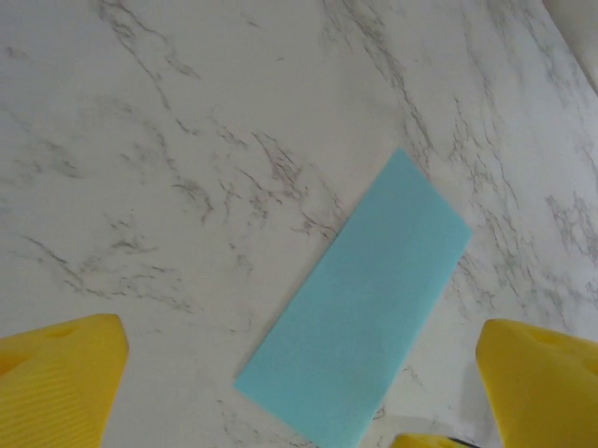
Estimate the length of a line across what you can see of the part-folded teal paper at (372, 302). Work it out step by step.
Real size ≈ 19.7 cm
Endpoints: (288, 424), (444, 200)
Size in pixels = √((444 − 288)² + (424 − 200)²) = 273 px
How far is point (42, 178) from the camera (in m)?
0.164
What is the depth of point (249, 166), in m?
0.212
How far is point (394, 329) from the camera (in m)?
0.260
